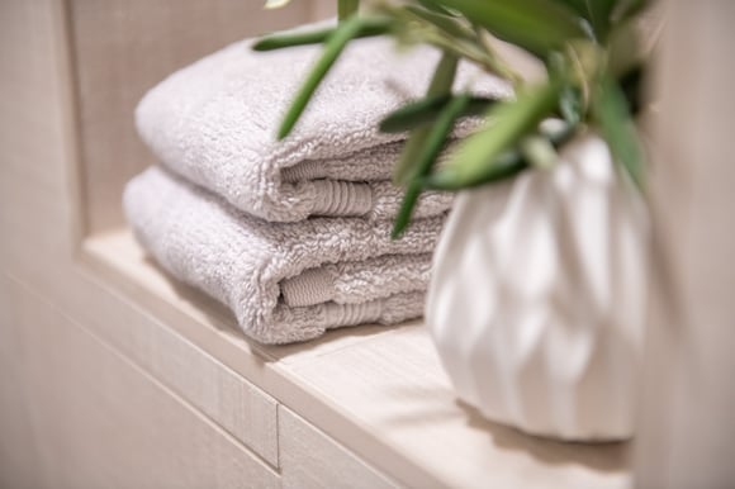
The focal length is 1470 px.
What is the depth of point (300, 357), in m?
0.86
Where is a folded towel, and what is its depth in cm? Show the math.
Location: (321, 145)
Opposite edges: (141, 134), (508, 91)
Size in the image = √((508 − 141)² + (134 − 91)²) = 370 px
True size ≈ 22.3 cm
Depth = focal length × true size / size in the image = 1470 × 22.3 / 370 = 88.6 cm
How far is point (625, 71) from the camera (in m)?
0.69
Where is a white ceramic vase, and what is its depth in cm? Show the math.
Location: (545, 297)
Opposite edges: (537, 433), (568, 145)
Size in the image = √((568 − 537)² + (433 − 145)²) = 290 px
True size ≈ 13.8 cm
Depth = focal length × true size / size in the image = 1470 × 13.8 / 290 = 70.0 cm
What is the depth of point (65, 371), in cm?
116.0
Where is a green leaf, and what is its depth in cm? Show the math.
Location: (498, 165)
Opposite edges: (425, 188), (575, 133)
Size in the image = √((575 − 425)² + (188 − 133)²) = 160 px
True size ≈ 7.5 cm
Depth = focal length × true size / size in the image = 1470 × 7.5 / 160 = 68.9 cm
